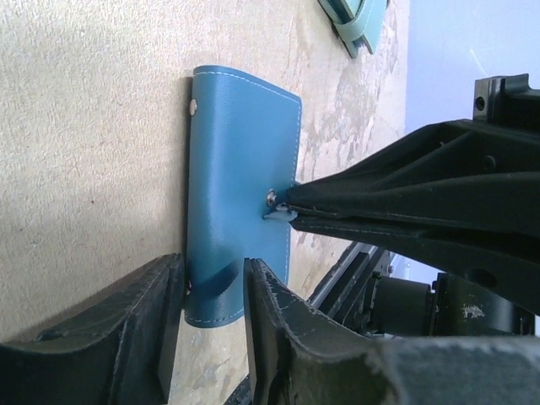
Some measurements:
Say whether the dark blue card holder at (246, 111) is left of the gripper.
nope

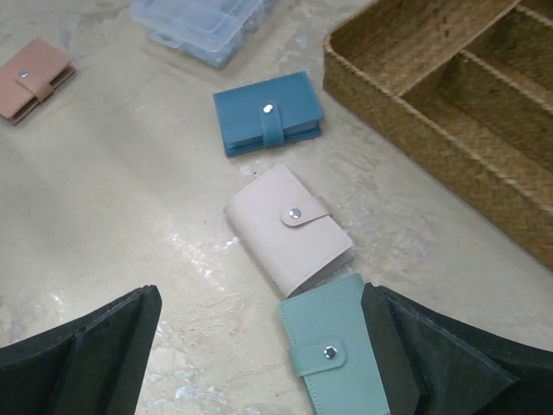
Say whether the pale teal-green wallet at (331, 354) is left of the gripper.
nope

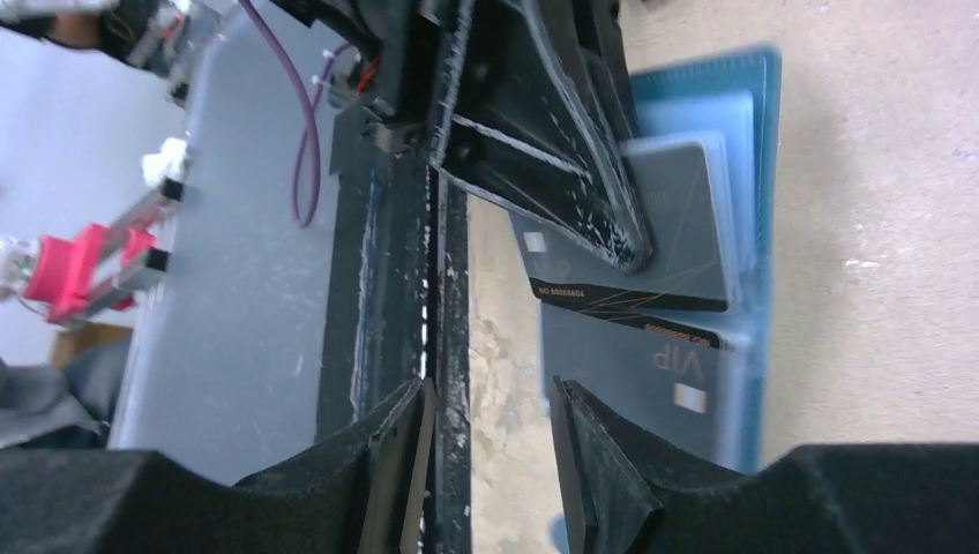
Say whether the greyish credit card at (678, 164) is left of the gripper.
nope

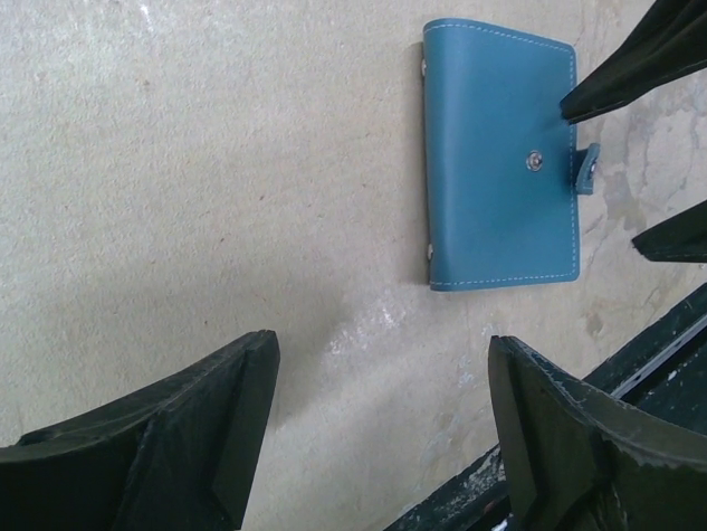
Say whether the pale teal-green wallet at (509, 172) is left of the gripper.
nope

